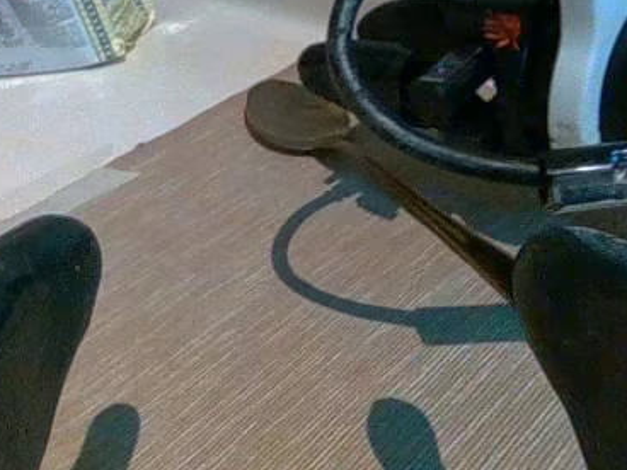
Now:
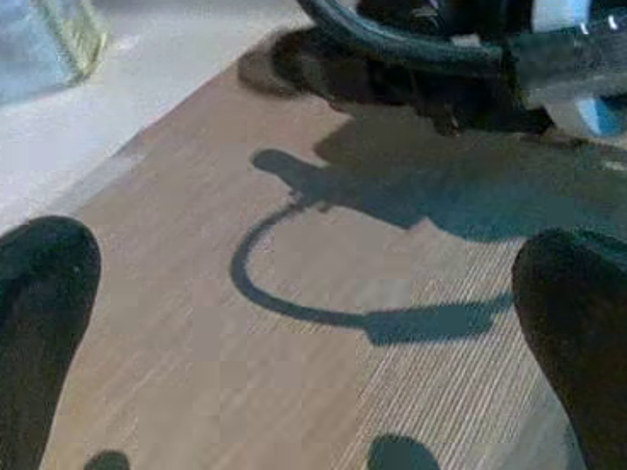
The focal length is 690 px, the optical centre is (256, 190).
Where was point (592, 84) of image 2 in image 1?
moved
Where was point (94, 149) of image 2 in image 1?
[95, 150]
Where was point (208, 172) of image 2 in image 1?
[197, 211]
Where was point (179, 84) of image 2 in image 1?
[207, 89]
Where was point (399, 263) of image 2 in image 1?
[365, 393]
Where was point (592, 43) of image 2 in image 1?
moved
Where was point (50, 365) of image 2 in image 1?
on the gripper
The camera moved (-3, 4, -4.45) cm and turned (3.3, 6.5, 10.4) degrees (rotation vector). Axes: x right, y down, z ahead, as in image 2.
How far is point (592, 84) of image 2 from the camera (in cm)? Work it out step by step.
Match in image 1: it moved, so can't triangulate
Depth by eye ≈ 10.9 cm
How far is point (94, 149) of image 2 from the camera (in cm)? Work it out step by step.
Match in image 1: (95, 150)
Lens distortion: small
Without the rotation = (95, 150) rotated by (-3.3, -6.5, -10.4) degrees = (9, 227)
Disparity in x = 9 − 94 = -85 px
Pixels from centre = 9 − 256 = -247 px
Depth = (focal length × move right − pixels from centre × move ahead) ÷ disparity = (690 × (-3) − (-247) × (-4.45)) ÷ (-85) = (-2070 − 1099.15) ÷ (-85) = -3169.15 ÷ (-85) = 37.3 cm
